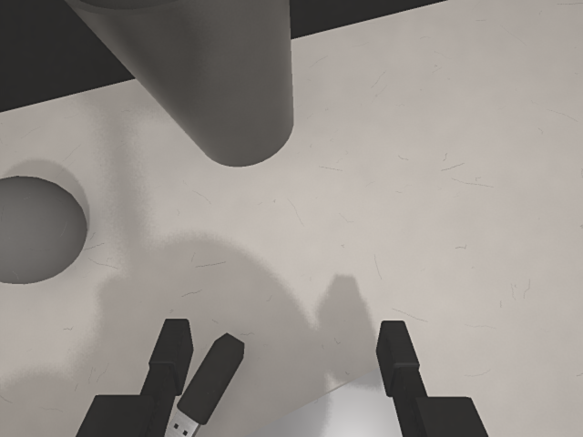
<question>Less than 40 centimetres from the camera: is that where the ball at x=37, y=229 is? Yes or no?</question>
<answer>Yes</answer>
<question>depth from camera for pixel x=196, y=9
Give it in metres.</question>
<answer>Depth: 0.124 metres.</answer>
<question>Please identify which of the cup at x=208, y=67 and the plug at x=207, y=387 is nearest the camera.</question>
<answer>I'd say the cup.</answer>
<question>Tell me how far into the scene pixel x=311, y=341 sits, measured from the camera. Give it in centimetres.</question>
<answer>I'd estimate 18.1 centimetres.</answer>
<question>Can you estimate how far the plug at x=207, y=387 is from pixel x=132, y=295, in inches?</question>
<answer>It comes to 2.7 inches.</answer>
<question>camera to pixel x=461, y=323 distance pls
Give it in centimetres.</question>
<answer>Looks like 17.4 centimetres.</answer>
